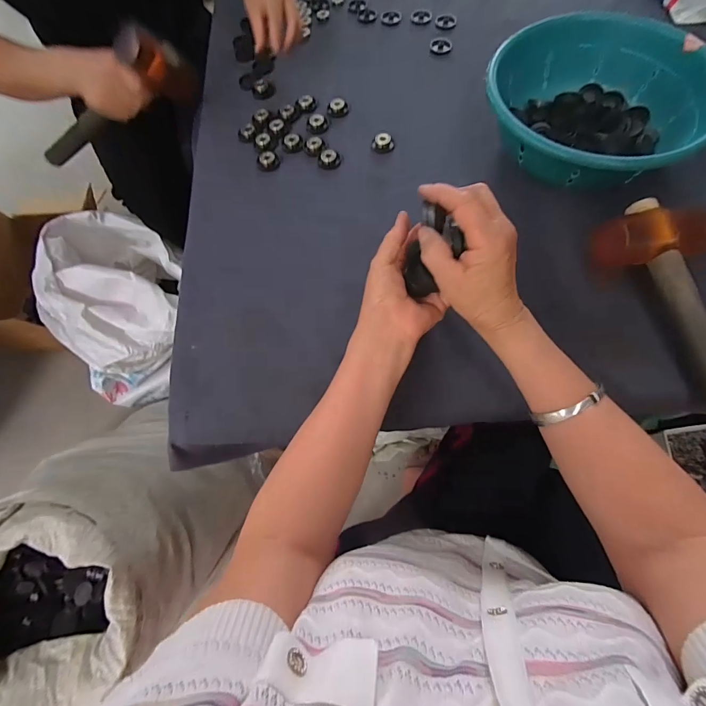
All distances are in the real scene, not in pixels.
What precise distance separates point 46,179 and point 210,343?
134.5 cm

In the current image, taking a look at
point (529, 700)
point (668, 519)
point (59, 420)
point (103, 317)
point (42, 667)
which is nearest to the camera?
point (529, 700)

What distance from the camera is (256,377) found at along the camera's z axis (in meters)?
0.444

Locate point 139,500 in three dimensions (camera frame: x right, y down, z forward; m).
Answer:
(-0.333, 0.230, 0.585)

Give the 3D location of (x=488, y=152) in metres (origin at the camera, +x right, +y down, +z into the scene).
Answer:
(0.186, -0.275, 0.513)

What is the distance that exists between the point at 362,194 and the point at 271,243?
15.0 cm

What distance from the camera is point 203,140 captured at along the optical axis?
580 mm

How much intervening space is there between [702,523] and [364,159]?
1.748 ft

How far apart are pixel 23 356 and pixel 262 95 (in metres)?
0.991

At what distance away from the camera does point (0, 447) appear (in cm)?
100.5

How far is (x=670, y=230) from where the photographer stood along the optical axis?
15.56 inches

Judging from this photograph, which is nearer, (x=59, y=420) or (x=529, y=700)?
(x=529, y=700)

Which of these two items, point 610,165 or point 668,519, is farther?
point 610,165

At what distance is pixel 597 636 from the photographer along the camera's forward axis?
210mm

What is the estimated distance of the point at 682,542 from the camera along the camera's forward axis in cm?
24.6

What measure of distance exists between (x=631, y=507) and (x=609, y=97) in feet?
1.825

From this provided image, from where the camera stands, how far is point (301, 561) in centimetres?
29.0

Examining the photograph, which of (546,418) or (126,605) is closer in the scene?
(546,418)

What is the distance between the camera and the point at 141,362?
82.2 centimetres

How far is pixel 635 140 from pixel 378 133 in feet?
1.090

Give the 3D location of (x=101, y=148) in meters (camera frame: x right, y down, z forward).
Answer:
(-0.489, -0.397, 0.727)

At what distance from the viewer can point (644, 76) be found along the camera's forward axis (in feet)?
1.650

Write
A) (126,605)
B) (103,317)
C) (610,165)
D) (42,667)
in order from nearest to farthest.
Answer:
(610,165)
(126,605)
(42,667)
(103,317)
